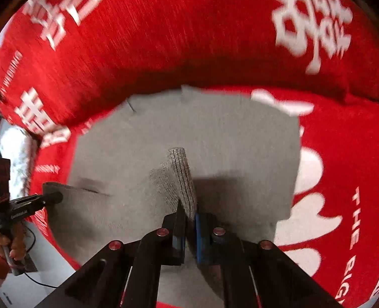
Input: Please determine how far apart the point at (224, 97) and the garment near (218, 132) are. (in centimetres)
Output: 6.5 cm
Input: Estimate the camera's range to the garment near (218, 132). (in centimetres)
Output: 21.0 cm
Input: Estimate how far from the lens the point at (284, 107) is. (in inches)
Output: 7.8 in
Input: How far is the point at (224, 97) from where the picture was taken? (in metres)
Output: 0.227 m
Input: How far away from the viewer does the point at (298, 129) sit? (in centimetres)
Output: 16.9 cm
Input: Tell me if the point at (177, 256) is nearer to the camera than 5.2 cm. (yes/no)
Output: No
